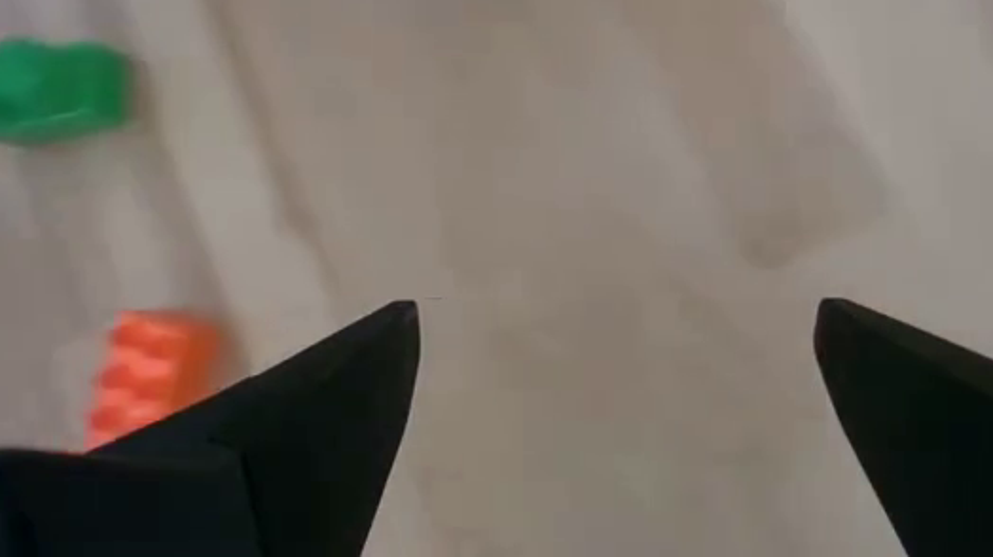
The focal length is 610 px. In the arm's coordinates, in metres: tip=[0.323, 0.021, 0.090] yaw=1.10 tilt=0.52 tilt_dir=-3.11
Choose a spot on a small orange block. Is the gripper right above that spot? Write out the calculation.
Small orange block: at (150, 383)
Spot straight below the gripper: (664, 305)
Error right in the picture ≈ -0.183 m
Error up in the picture ≈ -0.029 m
Picture right, in the arm's axes = (cos(yaw), sin(yaw)) = (cos(1.10), sin(1.10)) = (0.454, 0.891)
Picture up, in the arm's axes = (-sin(yaw), cos(yaw)) = (-0.891, 0.454)
Move = error right × picture right + error up × picture up = -0.183 × (0.454, 0.891) + (-0.029) × (-0.891, 0.454) = (-0.057, -0.176) m
Target = tip + move = (0.323, 0.021) + (-0.057, -0.176) = (0.266, -0.155) m
Distance to move = √((-0.057)² + (-0.176)²) = 0.185 m
Lined up (within 0.02 m)? 0.185 ≥ 0.02, so no
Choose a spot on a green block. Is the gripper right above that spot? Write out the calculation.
Green block: at (36, 93)
Spot straight below the gripper: (664, 305)
Error right in the picture ≈ -0.232 m
Error up in the picture ≈ 0.079 m
Picture right, in the arm's axes = (cos(yaw), sin(yaw)) = (cos(1.10), sin(1.10)) = (0.454, 0.891)
Picture up, in the arm's axes = (-sin(yaw), cos(yaw)) = (-0.891, 0.454)
Move = error right × picture right + error up × picture up = -0.232 × (0.454, 0.891) + 0.079 × (-0.891, 0.454) = (-0.176, -0.171) m
Target = tip + move = (0.323, 0.021) + (-0.176, -0.171) = (0.147, -0.150) m
Distance to move = √((-0.176)² + (-0.171)²) = 0.245 m
Lined up (within 0.02 m)? 0.245 ≥ 0.02, so no
